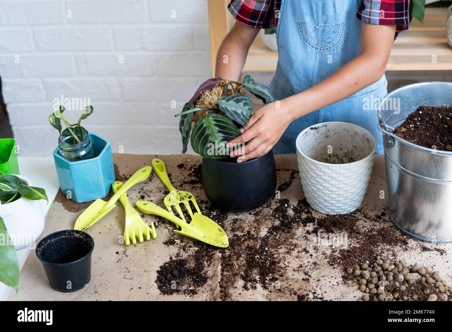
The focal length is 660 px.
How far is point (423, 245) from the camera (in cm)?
120.1
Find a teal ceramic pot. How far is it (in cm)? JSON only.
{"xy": [87, 172], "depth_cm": 130.2}
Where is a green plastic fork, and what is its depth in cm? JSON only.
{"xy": [174, 193], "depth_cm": 133.2}
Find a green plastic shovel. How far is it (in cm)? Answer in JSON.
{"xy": [192, 228], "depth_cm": 124.1}
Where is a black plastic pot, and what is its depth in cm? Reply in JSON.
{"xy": [239, 182], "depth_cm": 123.6}
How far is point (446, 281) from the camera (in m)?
1.13
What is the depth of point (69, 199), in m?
1.34
